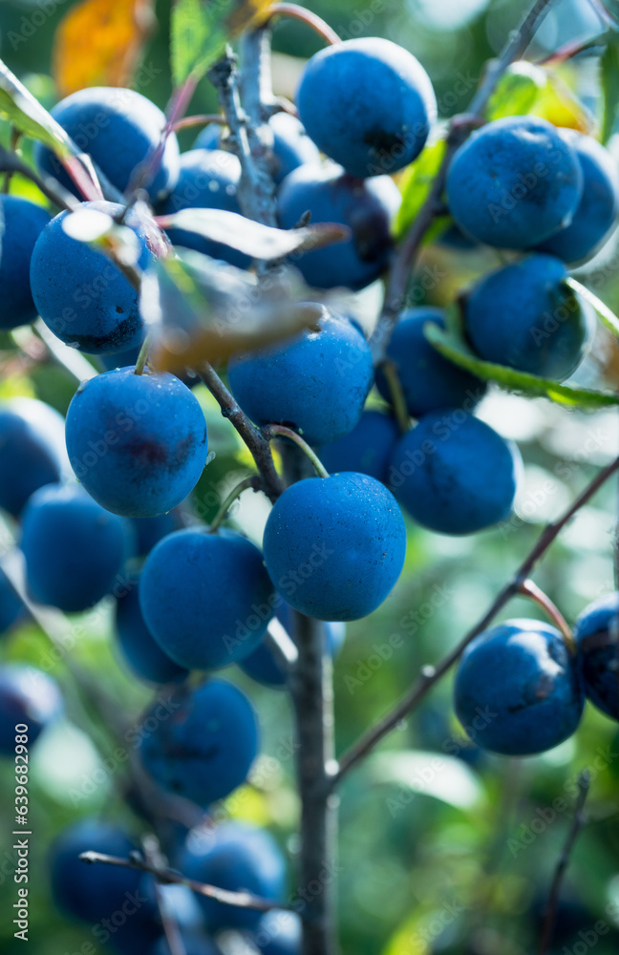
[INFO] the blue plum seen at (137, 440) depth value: 0.124 m
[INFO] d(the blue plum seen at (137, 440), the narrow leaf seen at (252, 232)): 0.025 m
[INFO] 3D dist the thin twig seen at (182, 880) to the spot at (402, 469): 0.059 m
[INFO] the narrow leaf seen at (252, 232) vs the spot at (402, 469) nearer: the narrow leaf seen at (252, 232)
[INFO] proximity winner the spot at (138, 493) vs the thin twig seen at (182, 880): the spot at (138, 493)
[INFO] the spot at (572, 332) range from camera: 0.166 m
